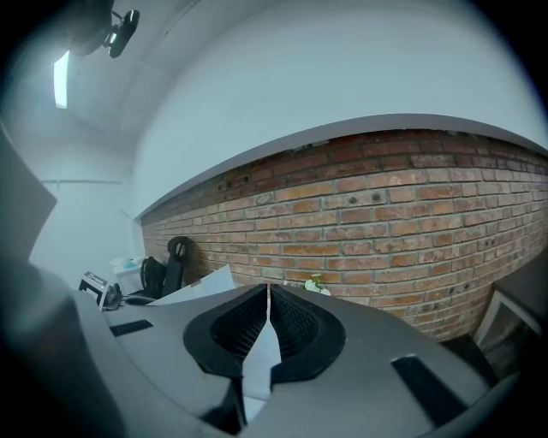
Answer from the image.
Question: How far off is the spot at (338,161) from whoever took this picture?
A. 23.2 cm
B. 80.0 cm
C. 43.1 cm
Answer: C. 43.1 cm

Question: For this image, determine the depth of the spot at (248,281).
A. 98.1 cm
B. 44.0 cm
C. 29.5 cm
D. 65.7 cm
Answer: D. 65.7 cm

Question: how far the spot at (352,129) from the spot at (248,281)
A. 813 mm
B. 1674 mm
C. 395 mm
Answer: A. 813 mm

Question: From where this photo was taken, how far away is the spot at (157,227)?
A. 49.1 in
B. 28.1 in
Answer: A. 49.1 in

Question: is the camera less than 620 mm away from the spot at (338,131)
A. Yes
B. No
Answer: A. Yes

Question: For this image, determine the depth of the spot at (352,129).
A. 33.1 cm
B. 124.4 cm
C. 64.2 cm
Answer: A. 33.1 cm

